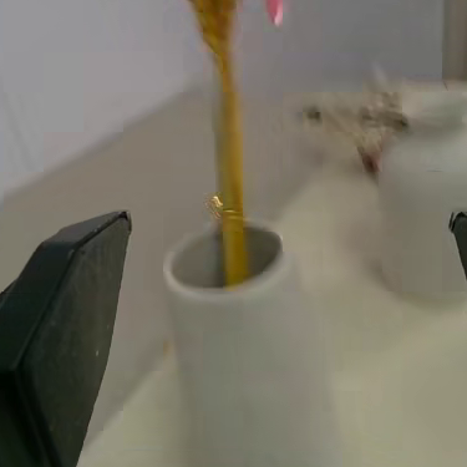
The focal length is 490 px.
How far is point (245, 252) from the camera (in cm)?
23.1
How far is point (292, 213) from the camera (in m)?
0.488
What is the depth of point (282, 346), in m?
0.217
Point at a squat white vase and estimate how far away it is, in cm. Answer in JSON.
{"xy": [437, 172], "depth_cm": 30.9}
